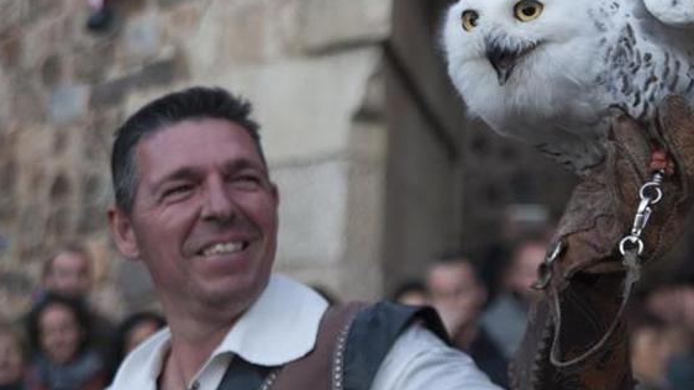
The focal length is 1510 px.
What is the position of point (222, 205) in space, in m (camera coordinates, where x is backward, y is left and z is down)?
(-2.09, 0.17, 0.01)

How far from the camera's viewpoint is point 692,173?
1.54 meters

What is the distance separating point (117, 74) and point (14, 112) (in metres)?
0.90

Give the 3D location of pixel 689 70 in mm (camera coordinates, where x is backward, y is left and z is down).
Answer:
(-1602, -366, -132)

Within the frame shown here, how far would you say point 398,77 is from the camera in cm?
464

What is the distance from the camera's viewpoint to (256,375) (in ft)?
6.64

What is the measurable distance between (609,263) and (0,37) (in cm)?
480

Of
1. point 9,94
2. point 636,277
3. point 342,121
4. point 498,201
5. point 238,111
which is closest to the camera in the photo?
point 636,277

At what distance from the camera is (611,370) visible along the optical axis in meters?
1.61

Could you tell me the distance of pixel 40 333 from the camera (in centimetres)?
455

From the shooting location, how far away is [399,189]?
467cm

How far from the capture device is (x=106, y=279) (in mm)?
5146

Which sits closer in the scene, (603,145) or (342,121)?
(603,145)

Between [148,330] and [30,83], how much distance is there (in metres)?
2.18

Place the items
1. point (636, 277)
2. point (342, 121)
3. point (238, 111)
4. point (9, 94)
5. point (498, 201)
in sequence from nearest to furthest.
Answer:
point (636, 277) → point (238, 111) → point (342, 121) → point (9, 94) → point (498, 201)

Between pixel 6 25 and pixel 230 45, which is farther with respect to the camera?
pixel 6 25

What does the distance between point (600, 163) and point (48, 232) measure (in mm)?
4202

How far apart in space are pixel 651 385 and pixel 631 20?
9.45ft

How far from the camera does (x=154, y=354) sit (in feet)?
7.34

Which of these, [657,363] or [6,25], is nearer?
[657,363]

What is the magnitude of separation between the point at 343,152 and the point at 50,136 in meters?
1.66

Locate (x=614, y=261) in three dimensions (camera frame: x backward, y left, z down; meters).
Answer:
(-1.54, -0.27, 0.07)

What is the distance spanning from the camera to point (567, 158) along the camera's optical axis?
172 cm
